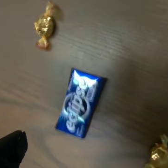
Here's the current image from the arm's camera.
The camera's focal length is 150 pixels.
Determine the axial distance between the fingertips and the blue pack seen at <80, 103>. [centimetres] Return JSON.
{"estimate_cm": 7.4}
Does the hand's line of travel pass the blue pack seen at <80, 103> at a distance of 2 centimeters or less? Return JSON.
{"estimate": false}
